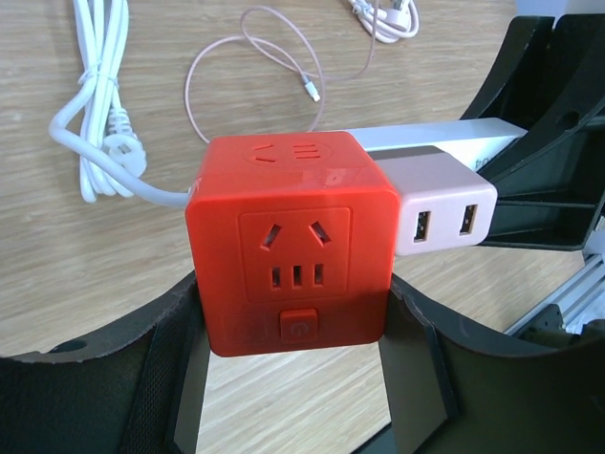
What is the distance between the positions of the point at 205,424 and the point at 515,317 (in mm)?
468

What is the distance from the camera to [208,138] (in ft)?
1.121

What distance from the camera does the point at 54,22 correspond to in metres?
0.289

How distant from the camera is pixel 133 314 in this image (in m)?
0.095

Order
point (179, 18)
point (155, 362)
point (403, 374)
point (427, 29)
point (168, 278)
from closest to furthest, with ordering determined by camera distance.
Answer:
point (155, 362) < point (403, 374) < point (168, 278) < point (179, 18) < point (427, 29)

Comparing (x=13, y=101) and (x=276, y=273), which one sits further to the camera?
(x=13, y=101)

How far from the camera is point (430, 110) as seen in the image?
50.6cm

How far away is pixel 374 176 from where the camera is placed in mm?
106

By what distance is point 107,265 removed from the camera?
0.288 m

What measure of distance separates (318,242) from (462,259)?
17.82 inches

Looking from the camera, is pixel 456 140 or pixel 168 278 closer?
pixel 456 140

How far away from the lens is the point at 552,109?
0.158 meters

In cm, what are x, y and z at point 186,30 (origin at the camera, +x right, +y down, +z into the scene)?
(-10.6, -18.1, 34.3)

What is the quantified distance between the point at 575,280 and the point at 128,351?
0.782 m

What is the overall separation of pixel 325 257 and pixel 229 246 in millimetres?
27

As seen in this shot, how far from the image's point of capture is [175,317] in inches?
3.81

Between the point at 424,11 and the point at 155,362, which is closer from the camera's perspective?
the point at 155,362

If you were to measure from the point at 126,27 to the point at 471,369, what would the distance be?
1.116 feet

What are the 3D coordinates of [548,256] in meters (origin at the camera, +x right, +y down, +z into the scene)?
(0.411, 0.050, 0.619)

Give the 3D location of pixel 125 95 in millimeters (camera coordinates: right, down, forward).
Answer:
(-146, -109, 309)

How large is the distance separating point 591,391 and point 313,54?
421 millimetres

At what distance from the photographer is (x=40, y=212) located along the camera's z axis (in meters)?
0.270

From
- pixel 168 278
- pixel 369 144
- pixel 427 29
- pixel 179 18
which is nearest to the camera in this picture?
pixel 369 144
